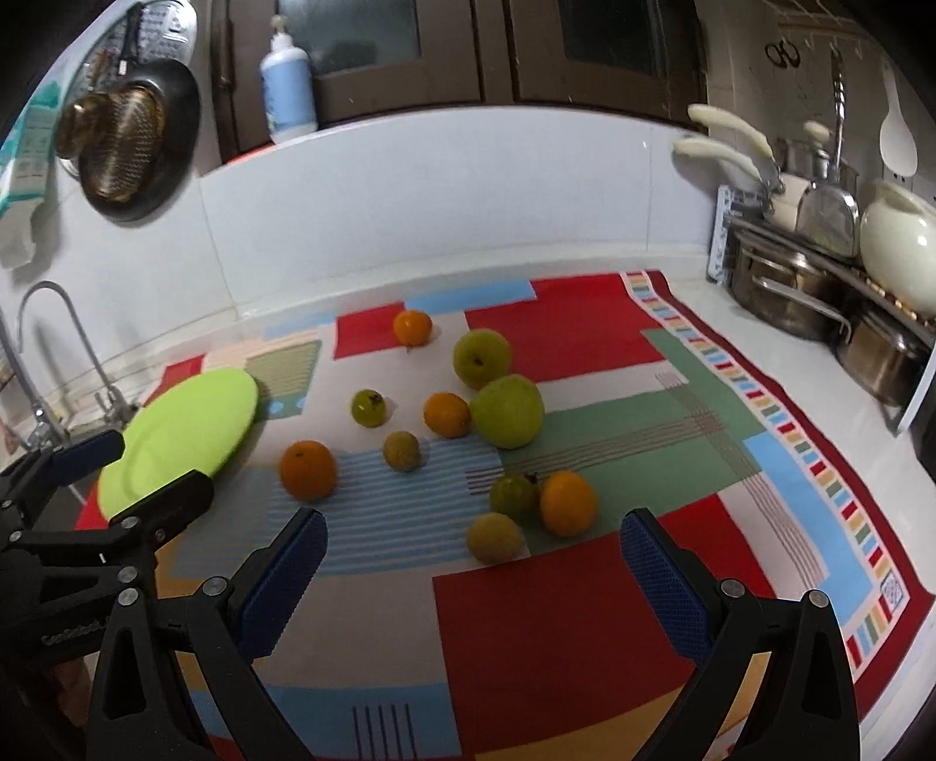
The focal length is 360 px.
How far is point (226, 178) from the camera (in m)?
0.296
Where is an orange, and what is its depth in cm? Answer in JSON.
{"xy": [568, 504], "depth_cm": 18.4}
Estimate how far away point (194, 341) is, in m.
0.397
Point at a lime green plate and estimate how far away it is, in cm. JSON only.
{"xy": [182, 431], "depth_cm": 29.1}
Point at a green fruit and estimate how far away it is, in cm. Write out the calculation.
Position in the image: (512, 495)
Edges: (491, 486), (538, 504)
Size in pixels = sqrt((538 - 491)^2 + (504 - 486)^2) = 50 px
Physical size: about 2.9 cm
Distance = focal length * physical size / size in pixels = 360 * 2.9 / 50 = 20.9 cm
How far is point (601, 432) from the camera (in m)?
0.256
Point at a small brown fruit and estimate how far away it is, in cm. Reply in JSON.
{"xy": [495, 537], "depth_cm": 17.8}
